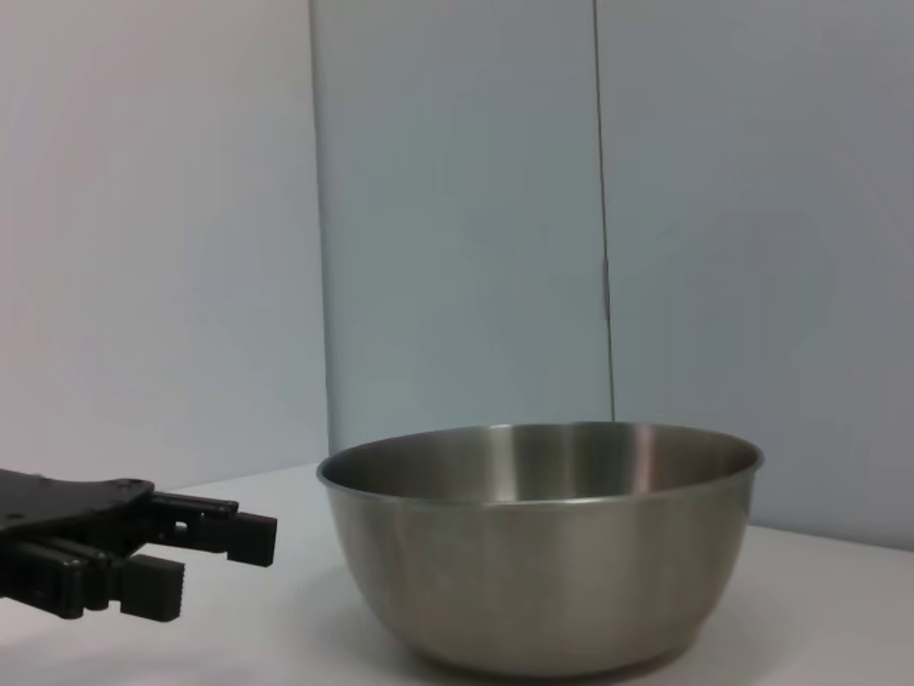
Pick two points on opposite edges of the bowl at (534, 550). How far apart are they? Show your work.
Real size: about 17.9 cm
Opposite edges: (343, 550), (739, 550)
Apparent size = 739 - 343 = 396 px
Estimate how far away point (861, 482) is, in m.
0.57
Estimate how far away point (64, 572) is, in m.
0.28
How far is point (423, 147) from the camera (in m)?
0.85
